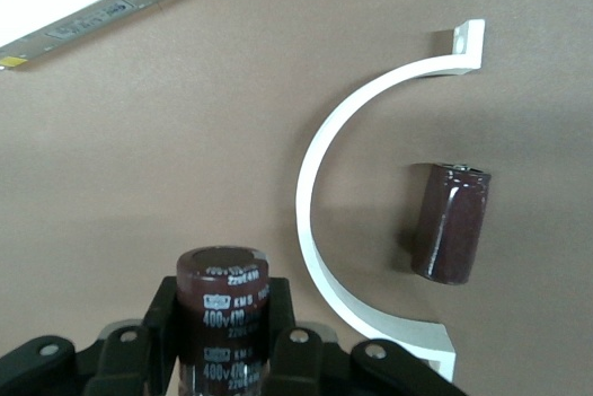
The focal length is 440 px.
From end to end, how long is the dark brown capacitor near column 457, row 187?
2.5 inches.
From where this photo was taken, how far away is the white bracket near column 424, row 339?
9.7 inches.
